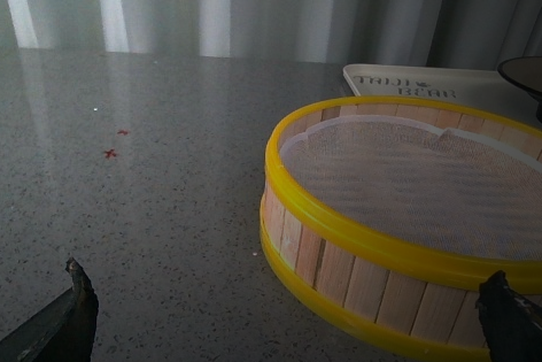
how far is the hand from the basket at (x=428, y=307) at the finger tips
About 0.143 meters
